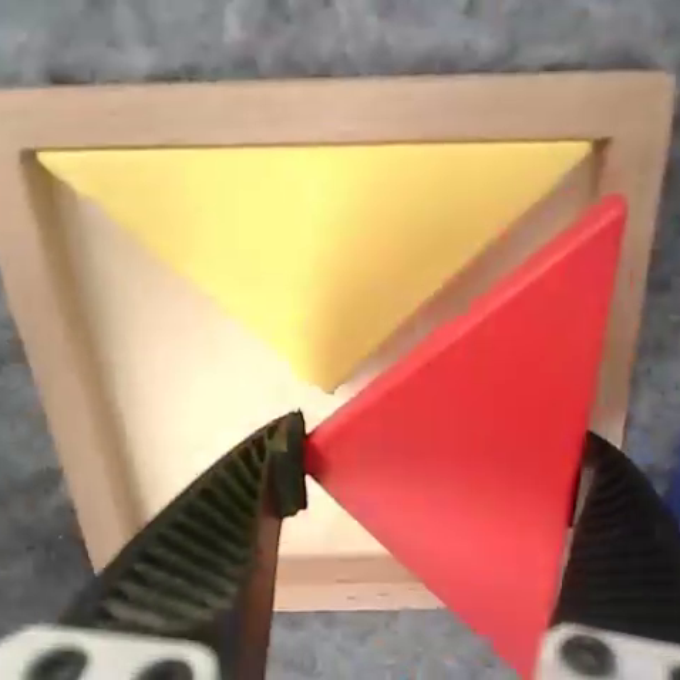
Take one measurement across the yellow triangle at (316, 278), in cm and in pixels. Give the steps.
True span ≈ 4.6 cm
Endpoints: (314, 145), (319, 386)
Apparent span = √((319 − 314)² + (386 − 145)²) = 241 px
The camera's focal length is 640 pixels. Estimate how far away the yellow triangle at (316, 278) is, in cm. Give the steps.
Depth = focal length × true span ÷ apparent span = 640 × 4.6 ÷ 241 = 12.2 cm
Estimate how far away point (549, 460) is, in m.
0.111
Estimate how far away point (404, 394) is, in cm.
10.8
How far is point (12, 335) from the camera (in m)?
0.139
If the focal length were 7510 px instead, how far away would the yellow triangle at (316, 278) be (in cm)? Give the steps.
Depth = focal length × true span ÷ apparent span = 7510 × 4.6 ÷ 241 = 143.3 cm
